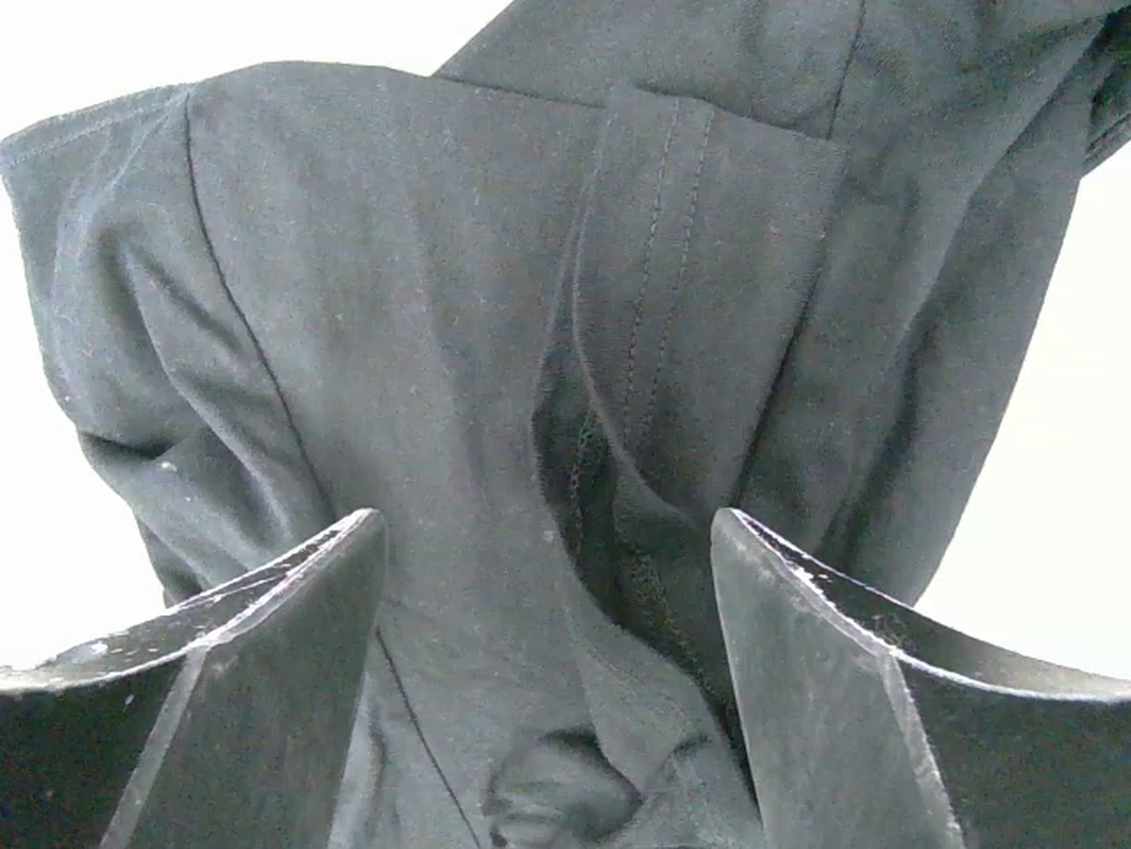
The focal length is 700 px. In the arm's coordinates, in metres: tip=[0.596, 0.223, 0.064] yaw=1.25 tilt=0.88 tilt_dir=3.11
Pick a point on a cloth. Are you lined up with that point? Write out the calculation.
Cloth: pixel (684, 273)
Spot straight below the gripper: (576, 510)
Gap right in the picture ≈ 0.026 m
Gap up in the picture ≈ 0.054 m
Picture right, in the arm's axes = (cos(yaw), sin(yaw)) = (cos(1.25), sin(1.25)) = (0.315, 0.949)
Picture up, in the arm's axes = (-sin(yaw), cos(yaw)) = (-0.949, 0.315)
Move = gap right × picture right + gap up × picture up = 0.026 × (0.315, 0.949) + 0.054 × (-0.949, 0.315) = (-0.043, 0.042) m
New position = tip + move = (0.596, 0.223) + (-0.043, 0.042) = (0.553, 0.265) m
Length of the move = √((-0.043)² + 0.042²) = 0.060 m
Lined up (within 0.02 m)? 0.060 ≥ 0.02, so no
